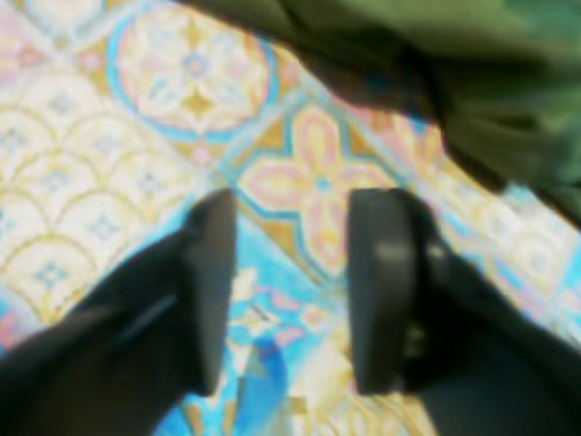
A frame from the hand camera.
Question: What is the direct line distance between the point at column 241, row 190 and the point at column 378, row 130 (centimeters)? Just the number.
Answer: 8.7

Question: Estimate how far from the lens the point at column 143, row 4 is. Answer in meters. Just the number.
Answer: 0.257

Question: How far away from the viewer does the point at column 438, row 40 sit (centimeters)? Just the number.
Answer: 23.7

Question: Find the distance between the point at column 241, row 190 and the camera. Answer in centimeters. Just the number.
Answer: 23.1

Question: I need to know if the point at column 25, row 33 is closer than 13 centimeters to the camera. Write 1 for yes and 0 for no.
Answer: 0

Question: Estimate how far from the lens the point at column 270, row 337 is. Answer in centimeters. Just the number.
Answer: 20.7

